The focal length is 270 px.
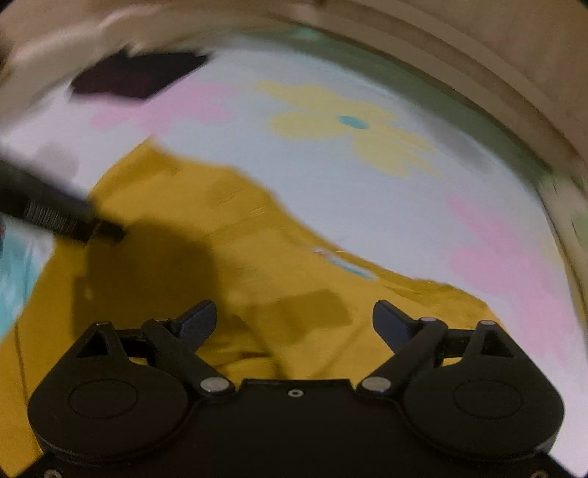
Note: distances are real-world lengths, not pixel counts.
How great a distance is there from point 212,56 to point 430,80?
0.642 m

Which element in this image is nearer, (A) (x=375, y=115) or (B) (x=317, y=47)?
(A) (x=375, y=115)

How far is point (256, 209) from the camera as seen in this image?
0.220 m

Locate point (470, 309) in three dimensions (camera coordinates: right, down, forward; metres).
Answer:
(0.156, 0.058, 0.208)

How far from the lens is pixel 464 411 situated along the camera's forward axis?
1.66 inches

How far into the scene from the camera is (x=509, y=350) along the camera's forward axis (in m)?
0.063

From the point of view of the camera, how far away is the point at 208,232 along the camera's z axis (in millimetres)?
193

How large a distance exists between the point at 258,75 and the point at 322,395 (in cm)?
49.3

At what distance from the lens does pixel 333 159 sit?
29.6cm

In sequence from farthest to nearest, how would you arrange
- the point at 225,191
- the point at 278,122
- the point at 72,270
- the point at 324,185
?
the point at 278,122, the point at 324,185, the point at 225,191, the point at 72,270

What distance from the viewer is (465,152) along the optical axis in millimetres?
450

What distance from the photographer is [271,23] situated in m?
0.678

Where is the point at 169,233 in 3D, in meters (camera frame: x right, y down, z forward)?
(-0.094, -0.009, 0.184)

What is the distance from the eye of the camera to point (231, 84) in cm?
36.6

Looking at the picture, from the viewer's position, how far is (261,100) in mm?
350

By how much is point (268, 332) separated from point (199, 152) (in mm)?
189

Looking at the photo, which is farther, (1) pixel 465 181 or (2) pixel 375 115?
(2) pixel 375 115

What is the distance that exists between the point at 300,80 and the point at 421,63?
0.500m

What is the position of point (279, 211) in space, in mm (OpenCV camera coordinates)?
(-16, -28, 227)

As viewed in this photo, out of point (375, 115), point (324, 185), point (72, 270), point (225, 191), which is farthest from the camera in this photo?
point (375, 115)

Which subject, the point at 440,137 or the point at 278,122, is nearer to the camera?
the point at 278,122

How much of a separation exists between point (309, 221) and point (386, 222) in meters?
0.079

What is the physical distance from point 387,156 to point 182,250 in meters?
0.279
